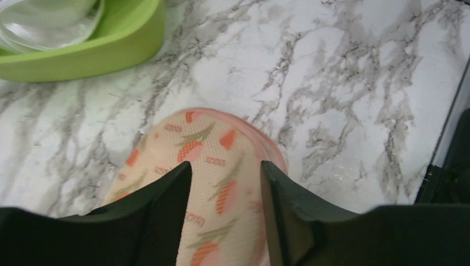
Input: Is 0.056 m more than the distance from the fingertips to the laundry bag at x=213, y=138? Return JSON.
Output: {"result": false}
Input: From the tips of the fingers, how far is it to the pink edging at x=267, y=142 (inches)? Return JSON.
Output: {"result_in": 5.0}
